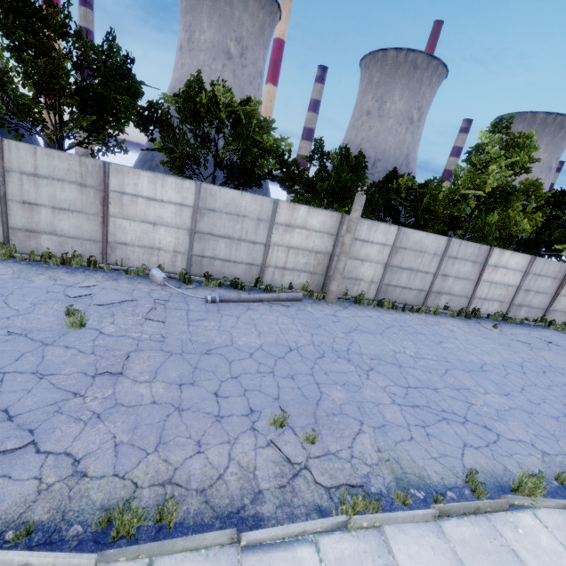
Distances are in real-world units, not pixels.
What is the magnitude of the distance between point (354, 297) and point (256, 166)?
869 centimetres

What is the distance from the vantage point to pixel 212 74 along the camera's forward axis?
209 ft

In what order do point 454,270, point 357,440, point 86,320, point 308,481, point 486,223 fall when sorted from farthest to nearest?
point 486,223 > point 454,270 > point 86,320 > point 357,440 > point 308,481

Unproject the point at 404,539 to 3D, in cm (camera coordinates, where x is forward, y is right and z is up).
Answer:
(394, 168, -354)

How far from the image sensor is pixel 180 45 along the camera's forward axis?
6541 cm

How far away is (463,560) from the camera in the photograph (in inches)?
154

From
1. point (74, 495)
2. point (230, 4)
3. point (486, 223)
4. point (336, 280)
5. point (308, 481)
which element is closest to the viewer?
point (74, 495)

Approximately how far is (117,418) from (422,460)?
5528 millimetres

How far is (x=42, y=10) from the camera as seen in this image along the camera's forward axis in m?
11.4

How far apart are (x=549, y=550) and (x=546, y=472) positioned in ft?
6.66

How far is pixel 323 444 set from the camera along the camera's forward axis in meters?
5.20

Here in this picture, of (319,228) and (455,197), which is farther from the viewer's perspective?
(455,197)

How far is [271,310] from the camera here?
10370 millimetres

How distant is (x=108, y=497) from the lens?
3.68 metres

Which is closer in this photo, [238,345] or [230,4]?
[238,345]

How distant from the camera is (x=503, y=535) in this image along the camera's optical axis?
4.36m

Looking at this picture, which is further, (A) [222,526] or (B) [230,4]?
(B) [230,4]

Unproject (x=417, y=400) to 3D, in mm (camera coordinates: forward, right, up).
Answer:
(7148, 3382, -2936)

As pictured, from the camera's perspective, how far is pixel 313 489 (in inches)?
173

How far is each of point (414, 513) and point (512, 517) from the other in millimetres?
1911

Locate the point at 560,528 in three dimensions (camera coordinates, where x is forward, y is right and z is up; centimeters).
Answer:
(468, 455, -402)

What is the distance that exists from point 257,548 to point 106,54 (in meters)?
17.5

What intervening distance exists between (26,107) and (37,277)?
25.5ft
